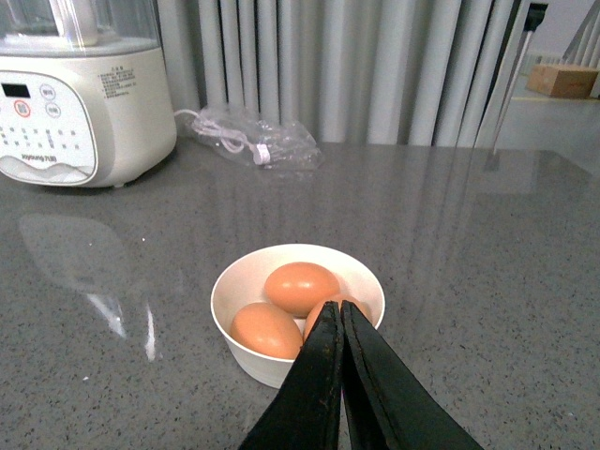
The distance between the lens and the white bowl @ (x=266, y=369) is 9 inches.
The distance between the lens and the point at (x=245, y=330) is 9 inches.
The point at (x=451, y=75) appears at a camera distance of 25 inches.
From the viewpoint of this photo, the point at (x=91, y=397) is 9 inches away.
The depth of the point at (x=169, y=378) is 10 inches.
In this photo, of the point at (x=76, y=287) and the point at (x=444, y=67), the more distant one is the point at (x=444, y=67).
